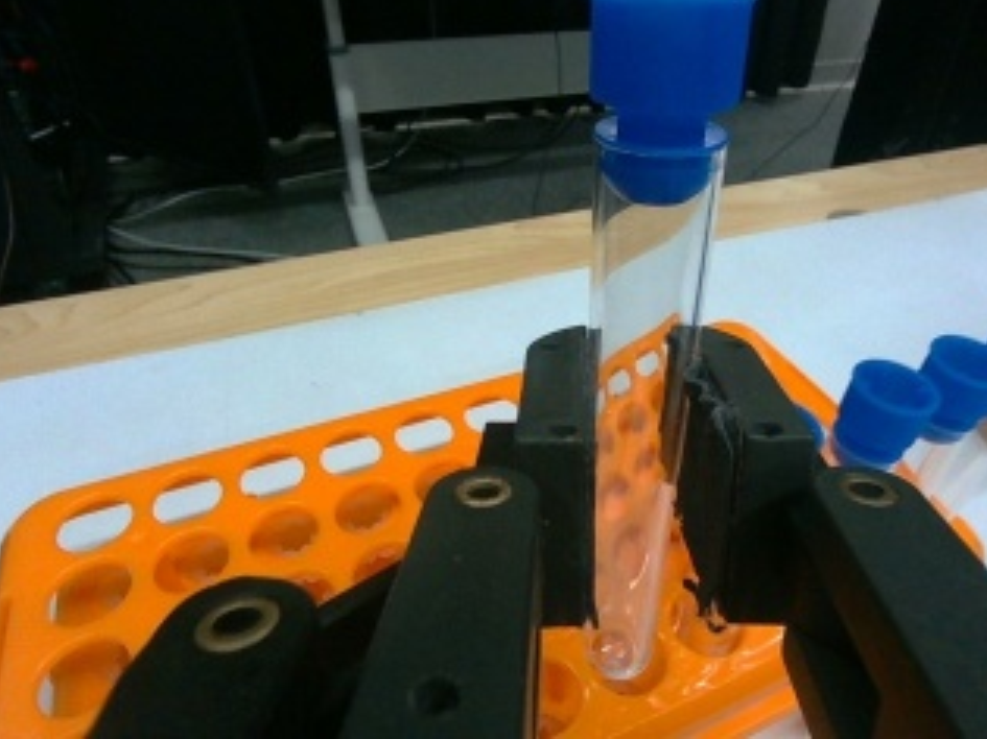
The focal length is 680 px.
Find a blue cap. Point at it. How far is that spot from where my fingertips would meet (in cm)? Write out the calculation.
Where the fingertips would meet: pixel (628, 409), depth ≈ 11.4 cm
Blue cap: pixel (969, 371), depth ≈ 13.6 cm
Forward = object depth - fingertip depth = 13.6 - 11.4 = 2.2 cm
Right of the fingertips ≈ 7.1 cm
Down from the fingertips ≈ -0.6 cm
Distance = sqrt(forward^2 + right^2 + down^2) = sqrt(2.2^2 + 7.1^2 + (-0.6)^2) = 7.5 cm
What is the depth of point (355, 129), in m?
1.548
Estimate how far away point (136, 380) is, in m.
0.292
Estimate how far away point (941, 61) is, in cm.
123.7
